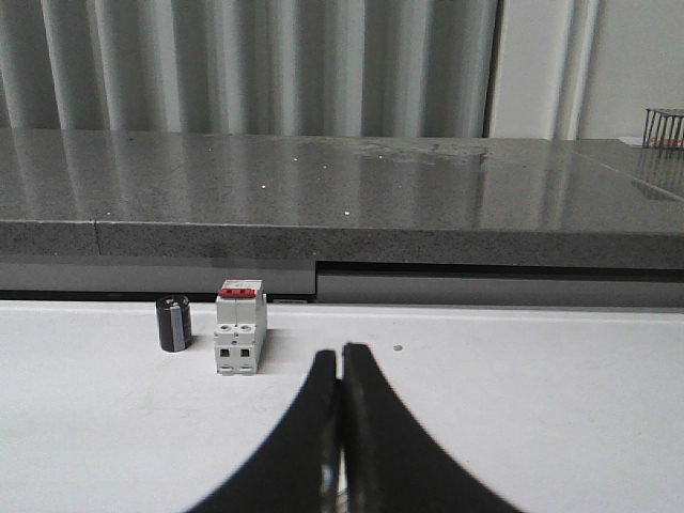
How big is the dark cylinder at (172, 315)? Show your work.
Real span ≈ 5.1 cm
Opposite edges: (171, 295), (176, 350)
Span in the image = √((176 - 171)² + (350 - 295)²) = 55 px
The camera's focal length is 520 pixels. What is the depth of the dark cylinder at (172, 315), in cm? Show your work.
Distance from the camera = focal length · real span / span in the image = 520 · 5.1 / 55 = 48.2 cm
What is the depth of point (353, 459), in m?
0.089
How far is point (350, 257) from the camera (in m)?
0.562
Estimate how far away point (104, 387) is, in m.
0.440
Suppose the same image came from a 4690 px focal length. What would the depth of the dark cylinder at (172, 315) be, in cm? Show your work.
Distance from the camera = focal length · real span / span in the image = 4690 · 5.1 / 55 = 434.9 cm
